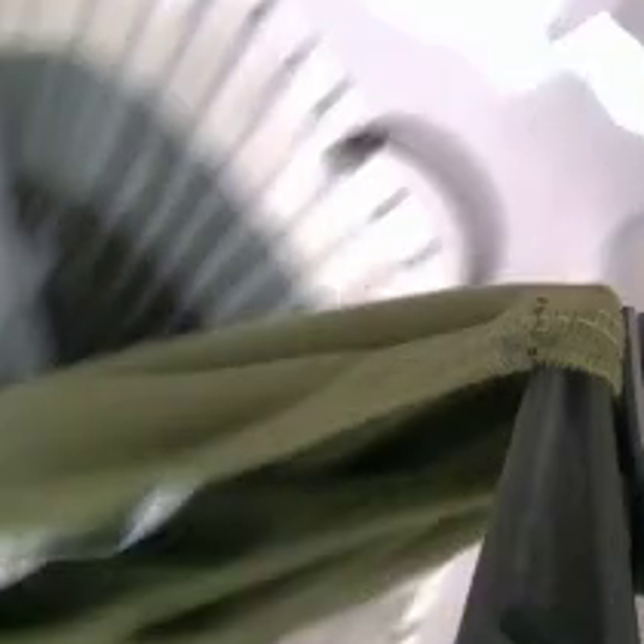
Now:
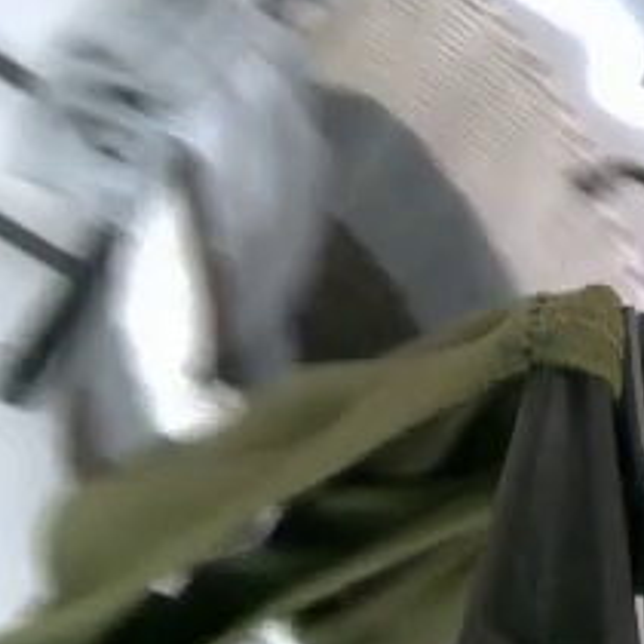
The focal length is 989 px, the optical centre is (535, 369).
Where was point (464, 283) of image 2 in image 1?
[222, 255]
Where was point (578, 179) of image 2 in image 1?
[328, 144]
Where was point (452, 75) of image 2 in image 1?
[167, 22]
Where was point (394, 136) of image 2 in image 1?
[115, 96]
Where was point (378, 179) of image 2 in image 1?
[109, 145]
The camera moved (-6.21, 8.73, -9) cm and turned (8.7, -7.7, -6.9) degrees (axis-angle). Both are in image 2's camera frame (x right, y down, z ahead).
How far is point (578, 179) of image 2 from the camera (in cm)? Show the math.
In image 1: (328, 144)
Lens distortion: small
With the camera's turn undone = (328, 144) rotated by (-8.7, 7.7, 6.9) degrees = (485, 286)
Disparity in y = 286 - 179 = 107 px
Pixels from centre = 286 - 369 = -83 px
Depth = (focal length · move down - pixels from centre · move ahead) / disparity = (989 · 8.73 - (-83) · (-9)) / 107 = (8633.97 - 747) / 107 = 7886.97 / 107 = 73.7 cm
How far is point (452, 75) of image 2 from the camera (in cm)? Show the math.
In image 1: (167, 22)
Lens distortion: small
With the camera's turn undone = (167, 22) rotated by (-8.7, 7.7, 6.9) degrees = (355, 162)
Disparity in x = 355 - 452 = -97 px
Pixels from centre = 355 - 535 = -180 px
Depth = (focal length · move right - pixels from centre · move ahead) / disparity = (989 · (-6.21) - (-180) · (-9)) / (-97) = (-6141.69 - 1620) / (-97) = -7761.69 / (-97) = 80.0 cm
